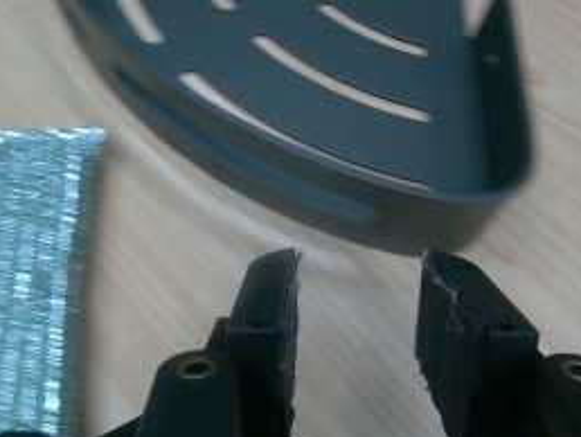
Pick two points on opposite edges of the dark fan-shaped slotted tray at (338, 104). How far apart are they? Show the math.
Real size ≈ 14.0 cm
Opposite edges: (154, 126), (528, 126)
Size in pixels = 528 − 154 = 374 px
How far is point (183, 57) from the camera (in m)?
0.216
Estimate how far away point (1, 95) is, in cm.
19.7
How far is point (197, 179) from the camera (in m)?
0.192
